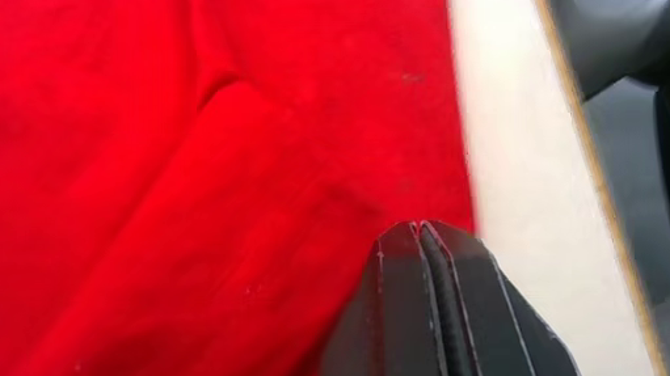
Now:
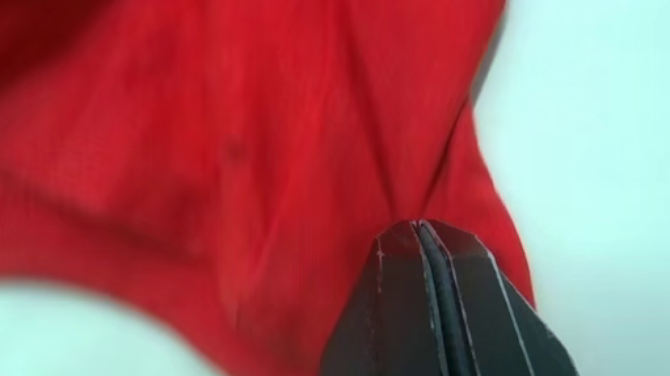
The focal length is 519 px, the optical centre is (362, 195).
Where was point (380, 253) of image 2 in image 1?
on the gripper
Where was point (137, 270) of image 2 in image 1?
out of view
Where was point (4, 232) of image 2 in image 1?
out of view
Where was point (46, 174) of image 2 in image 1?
out of view
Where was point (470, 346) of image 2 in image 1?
on the gripper
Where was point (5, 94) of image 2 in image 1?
out of view
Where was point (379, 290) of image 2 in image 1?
on the gripper
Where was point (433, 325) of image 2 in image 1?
on the gripper
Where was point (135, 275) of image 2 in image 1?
out of view
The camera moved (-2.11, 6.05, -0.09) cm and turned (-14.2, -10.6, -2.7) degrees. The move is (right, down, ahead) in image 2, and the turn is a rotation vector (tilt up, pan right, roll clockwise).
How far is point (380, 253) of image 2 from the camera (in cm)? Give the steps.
In image 1: it moves with the camera, so can't triangulate
Depth by eye ~ 7.8 cm
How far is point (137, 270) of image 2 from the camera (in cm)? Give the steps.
In image 1: out of view, so can't triangulate
Depth by eye ~ 10.3 cm
